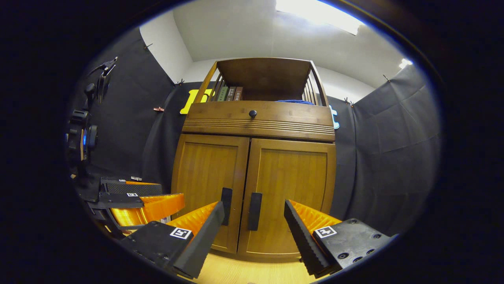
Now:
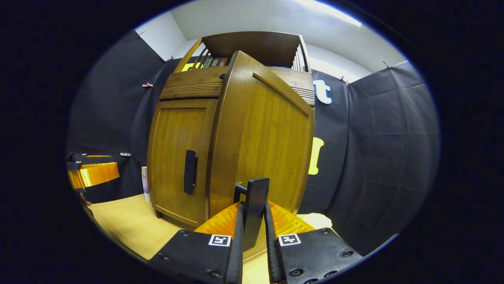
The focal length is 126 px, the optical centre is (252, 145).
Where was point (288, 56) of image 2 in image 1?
[300, 83]
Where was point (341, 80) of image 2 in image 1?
[345, 102]
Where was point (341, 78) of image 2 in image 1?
[346, 99]
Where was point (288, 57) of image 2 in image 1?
[300, 84]
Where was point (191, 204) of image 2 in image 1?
[225, 234]
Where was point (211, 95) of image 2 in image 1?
[242, 133]
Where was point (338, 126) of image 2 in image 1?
[347, 149]
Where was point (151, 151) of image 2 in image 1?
[176, 184]
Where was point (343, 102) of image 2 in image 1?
[349, 125]
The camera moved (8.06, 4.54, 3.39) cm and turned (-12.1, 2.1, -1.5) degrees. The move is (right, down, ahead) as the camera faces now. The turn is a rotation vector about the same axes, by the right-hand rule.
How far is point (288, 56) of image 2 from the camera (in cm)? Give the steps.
Same point in image 1: (300, 83)
Lens distortion: too large to triangulate
Estimated depth ≈ 60.2 cm
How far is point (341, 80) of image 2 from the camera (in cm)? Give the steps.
Same point in image 1: (345, 102)
Lens distortion: too large to triangulate
Estimated depth ≈ 91.3 cm
